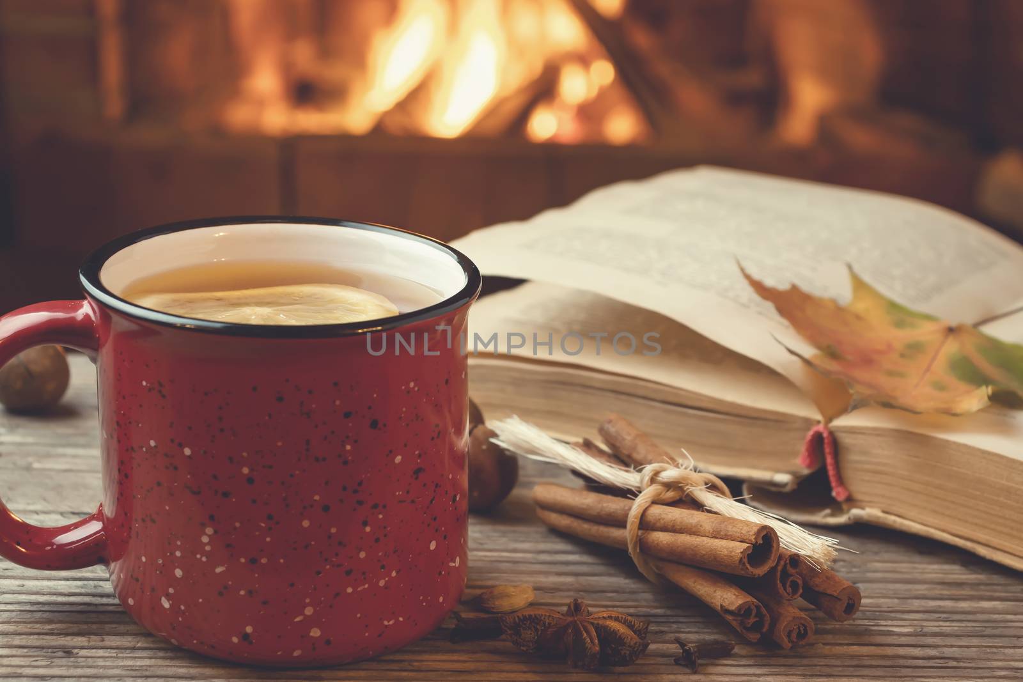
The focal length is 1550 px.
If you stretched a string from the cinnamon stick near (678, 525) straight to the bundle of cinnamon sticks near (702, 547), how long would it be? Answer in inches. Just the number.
0.5
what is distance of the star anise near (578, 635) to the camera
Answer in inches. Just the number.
13.1
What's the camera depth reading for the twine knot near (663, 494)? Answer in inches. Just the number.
14.5
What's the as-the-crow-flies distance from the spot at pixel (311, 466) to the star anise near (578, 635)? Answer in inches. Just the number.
2.8
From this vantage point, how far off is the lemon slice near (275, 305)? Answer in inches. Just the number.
13.3
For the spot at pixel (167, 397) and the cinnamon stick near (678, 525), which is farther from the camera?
cinnamon stick near (678, 525)
